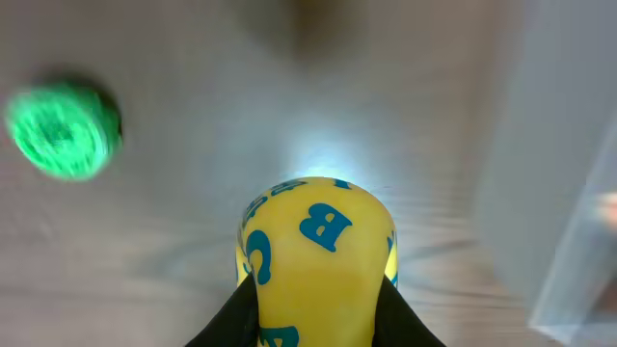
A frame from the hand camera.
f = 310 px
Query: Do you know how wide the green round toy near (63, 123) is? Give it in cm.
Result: 5.7cm
